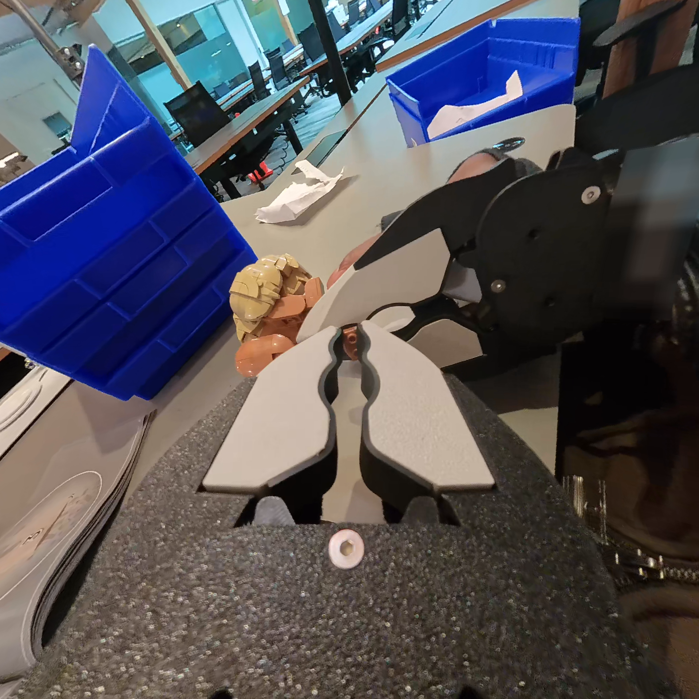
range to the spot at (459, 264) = 130 millimetres
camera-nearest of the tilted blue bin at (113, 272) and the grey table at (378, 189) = The tilted blue bin
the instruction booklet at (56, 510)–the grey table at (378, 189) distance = 491 millimetres
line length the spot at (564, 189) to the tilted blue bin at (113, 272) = 314 millimetres
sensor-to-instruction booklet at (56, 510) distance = 249 millimetres
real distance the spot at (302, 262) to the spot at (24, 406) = 443 millimetres
